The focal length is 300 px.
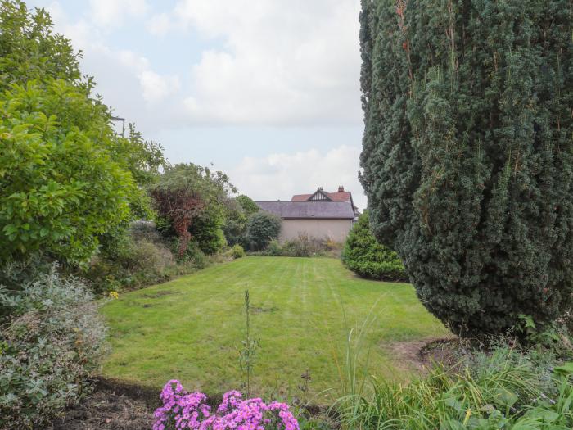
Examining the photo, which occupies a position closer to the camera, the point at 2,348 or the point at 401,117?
the point at 2,348

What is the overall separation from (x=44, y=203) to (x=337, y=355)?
11.4 feet

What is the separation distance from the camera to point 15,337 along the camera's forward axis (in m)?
2.35

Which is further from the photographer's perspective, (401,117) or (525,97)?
(401,117)

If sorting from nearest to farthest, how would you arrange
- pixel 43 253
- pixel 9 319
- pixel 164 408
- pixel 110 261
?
pixel 164 408
pixel 9 319
pixel 43 253
pixel 110 261

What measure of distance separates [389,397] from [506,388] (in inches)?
33.6

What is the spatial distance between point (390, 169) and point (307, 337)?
2739 mm

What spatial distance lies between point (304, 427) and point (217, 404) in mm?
1089

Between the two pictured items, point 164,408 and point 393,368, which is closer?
point 164,408

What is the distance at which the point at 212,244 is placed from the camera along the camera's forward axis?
44.9 feet

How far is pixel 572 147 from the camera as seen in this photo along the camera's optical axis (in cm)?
286

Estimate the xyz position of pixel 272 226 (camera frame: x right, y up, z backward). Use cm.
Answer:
(-104, -83, -2158)

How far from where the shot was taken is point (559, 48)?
113 inches

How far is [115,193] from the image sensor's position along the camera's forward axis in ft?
10.5

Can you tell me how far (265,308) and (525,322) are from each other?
13.9 feet

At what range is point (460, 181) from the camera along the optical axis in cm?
292

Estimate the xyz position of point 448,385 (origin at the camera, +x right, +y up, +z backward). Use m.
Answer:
(1.28, -1.35, -2.36)

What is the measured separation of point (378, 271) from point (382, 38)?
735 cm

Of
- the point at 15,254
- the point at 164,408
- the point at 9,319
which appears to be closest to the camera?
the point at 164,408

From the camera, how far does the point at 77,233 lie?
11.1 ft

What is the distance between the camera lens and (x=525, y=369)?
2338mm

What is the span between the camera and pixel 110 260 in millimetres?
7762

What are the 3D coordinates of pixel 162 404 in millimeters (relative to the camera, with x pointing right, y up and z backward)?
(-1168, -1781, -2797)
